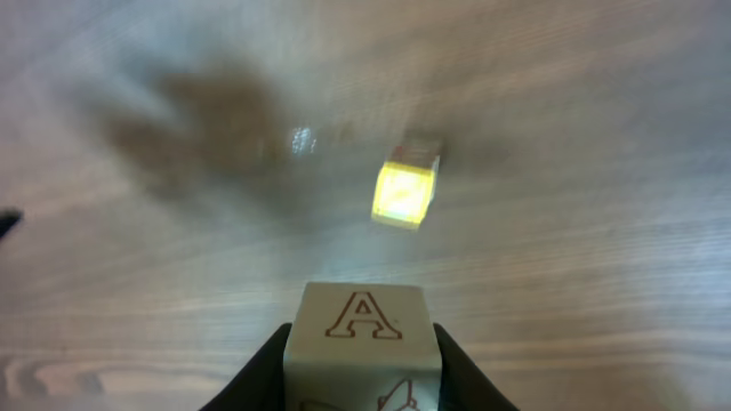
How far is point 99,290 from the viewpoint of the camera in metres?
0.443

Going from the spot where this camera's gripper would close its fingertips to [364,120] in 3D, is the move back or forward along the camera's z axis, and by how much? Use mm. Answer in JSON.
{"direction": "forward", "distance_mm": 198}

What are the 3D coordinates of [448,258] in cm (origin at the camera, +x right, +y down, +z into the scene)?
(7.5, 4.7, 32.3)

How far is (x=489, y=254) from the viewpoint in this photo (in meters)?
0.313

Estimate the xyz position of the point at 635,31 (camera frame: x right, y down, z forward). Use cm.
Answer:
(17.3, -11.0, 23.2)

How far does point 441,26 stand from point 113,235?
391 millimetres

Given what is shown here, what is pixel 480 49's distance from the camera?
0.255 meters

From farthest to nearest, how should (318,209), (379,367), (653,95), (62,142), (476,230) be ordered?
1. (62,142)
2. (318,209)
3. (476,230)
4. (653,95)
5. (379,367)

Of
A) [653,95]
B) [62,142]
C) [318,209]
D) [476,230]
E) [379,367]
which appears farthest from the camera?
[62,142]

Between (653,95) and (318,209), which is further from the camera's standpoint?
(318,209)

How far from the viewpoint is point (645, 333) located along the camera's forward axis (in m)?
0.309

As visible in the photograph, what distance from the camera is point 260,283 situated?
1.250ft

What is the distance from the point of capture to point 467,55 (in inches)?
10.17

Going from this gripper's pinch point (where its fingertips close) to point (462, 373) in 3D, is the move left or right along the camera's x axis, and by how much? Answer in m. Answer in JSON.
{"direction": "right", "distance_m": 0.018}

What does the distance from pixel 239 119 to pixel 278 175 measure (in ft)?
0.188

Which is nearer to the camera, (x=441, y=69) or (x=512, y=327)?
(x=441, y=69)

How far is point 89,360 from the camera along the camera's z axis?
1.657 feet

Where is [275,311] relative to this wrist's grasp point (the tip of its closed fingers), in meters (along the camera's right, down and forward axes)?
(-0.091, 0.078, 0.297)

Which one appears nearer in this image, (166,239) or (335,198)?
(335,198)

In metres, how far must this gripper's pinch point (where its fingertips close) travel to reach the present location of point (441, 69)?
0.224

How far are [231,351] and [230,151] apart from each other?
0.801ft

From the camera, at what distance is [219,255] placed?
0.379 metres

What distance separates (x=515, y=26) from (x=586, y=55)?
0.165 ft

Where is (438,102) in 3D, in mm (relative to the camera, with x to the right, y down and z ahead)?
(57, -76, 275)

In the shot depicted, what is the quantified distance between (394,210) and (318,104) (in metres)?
0.127

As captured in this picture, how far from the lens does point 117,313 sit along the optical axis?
452mm

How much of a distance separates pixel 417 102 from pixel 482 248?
13.3 centimetres
